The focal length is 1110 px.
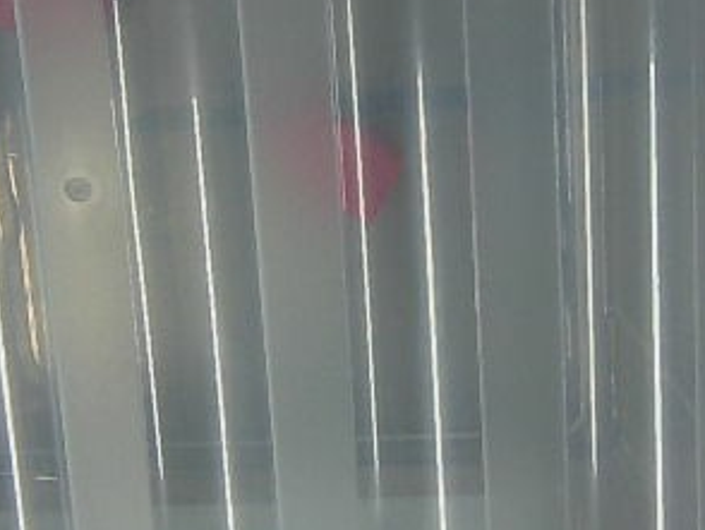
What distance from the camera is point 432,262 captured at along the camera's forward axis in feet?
1.148

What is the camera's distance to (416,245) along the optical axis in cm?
34.9

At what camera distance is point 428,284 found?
352mm

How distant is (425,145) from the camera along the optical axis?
1.118ft

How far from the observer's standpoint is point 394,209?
13.67 inches

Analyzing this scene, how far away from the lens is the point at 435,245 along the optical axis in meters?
0.348
